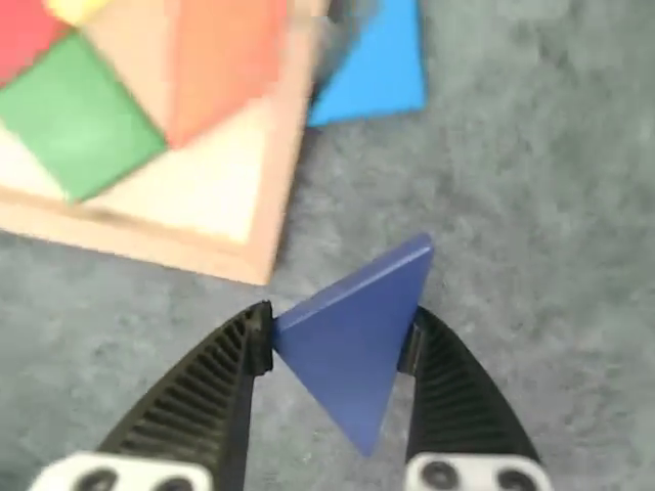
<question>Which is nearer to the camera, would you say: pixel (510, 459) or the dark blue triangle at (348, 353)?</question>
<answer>pixel (510, 459)</answer>
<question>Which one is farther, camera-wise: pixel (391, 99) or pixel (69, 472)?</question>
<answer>pixel (391, 99)</answer>
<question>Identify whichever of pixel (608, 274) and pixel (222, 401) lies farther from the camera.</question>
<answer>pixel (608, 274)</answer>
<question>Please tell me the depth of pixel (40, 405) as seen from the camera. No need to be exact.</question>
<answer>17 centimetres</answer>
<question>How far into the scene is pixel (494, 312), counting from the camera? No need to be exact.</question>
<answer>16 centimetres</answer>
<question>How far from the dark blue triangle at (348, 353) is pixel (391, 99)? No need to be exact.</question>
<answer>7 centimetres</answer>
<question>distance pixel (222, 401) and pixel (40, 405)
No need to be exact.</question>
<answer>13 centimetres</answer>
